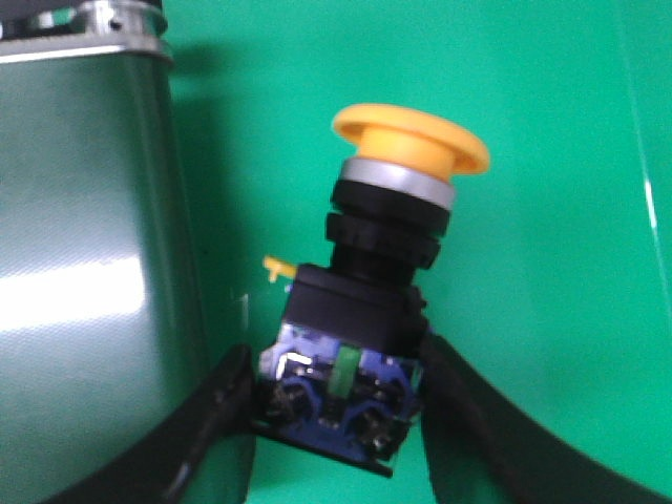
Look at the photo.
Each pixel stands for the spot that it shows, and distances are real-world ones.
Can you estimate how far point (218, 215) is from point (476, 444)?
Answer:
It's about 5.8 inches.
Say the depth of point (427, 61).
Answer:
8.5 inches.
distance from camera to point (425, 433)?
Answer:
That's 4.3 inches.
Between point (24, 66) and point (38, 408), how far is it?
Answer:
About 3.7 inches apart.
